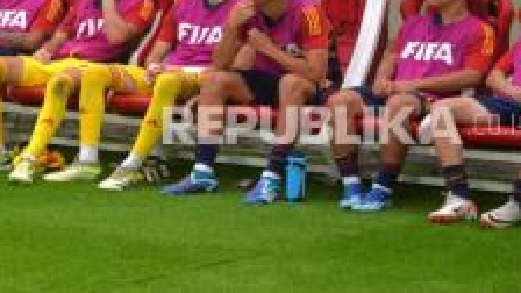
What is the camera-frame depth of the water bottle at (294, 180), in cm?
956.2
